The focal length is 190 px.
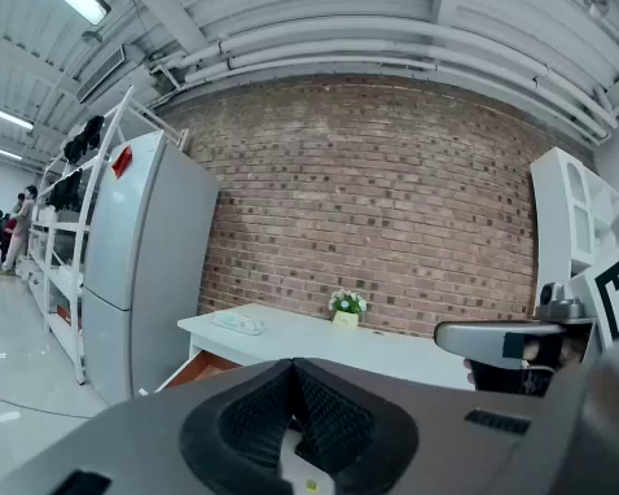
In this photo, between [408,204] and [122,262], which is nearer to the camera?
[122,262]

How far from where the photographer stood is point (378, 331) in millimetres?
979

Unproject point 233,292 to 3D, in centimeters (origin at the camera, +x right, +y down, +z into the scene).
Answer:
(-47.8, 28.1, 115.3)

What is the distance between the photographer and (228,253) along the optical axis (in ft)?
3.926

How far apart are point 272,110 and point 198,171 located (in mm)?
764

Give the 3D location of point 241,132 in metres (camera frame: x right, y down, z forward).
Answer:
(-0.488, -0.877, 1.324)

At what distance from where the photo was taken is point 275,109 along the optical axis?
1.311 m

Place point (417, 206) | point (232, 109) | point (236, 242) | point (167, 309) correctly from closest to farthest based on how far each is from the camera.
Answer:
point (167, 309) → point (417, 206) → point (236, 242) → point (232, 109)

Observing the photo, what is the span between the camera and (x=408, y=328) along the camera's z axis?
97.6cm

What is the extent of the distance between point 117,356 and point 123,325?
0.183 metres

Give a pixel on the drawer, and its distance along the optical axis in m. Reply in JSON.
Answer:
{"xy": [193, 366], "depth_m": 0.567}

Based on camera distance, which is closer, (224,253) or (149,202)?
(149,202)

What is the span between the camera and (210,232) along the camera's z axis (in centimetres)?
124.3

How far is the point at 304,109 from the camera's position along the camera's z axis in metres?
1.271

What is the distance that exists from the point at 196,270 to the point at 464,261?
1.587 meters

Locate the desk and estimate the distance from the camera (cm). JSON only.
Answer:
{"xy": [295, 333], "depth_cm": 73.0}

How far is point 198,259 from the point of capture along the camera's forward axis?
1089mm

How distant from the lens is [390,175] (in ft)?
3.655

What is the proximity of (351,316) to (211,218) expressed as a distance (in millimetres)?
1026
